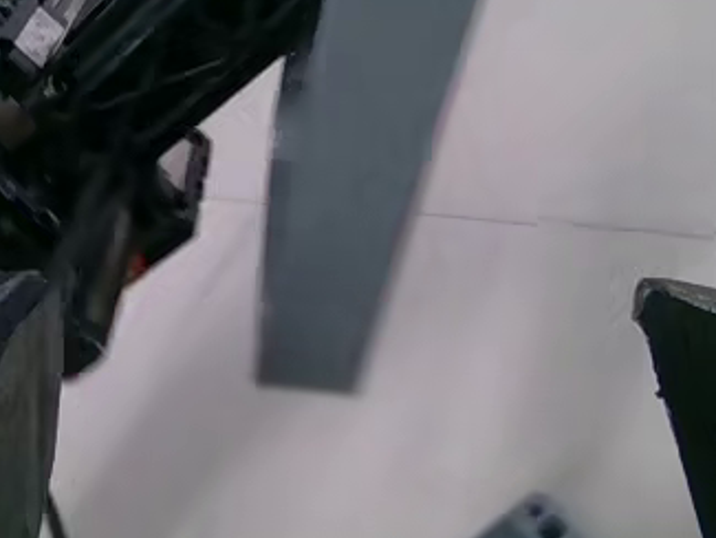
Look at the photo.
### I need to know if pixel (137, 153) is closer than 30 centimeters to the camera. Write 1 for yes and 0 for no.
1

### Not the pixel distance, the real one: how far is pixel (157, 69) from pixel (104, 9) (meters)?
approximately 0.015 meters

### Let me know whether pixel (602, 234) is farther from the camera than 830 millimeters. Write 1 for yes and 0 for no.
0

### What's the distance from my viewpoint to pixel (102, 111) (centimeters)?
approximately 16.3 centimeters

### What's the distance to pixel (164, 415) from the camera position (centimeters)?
approximately 40.7 centimeters

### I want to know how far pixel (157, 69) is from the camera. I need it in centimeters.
approximately 15.9 centimeters

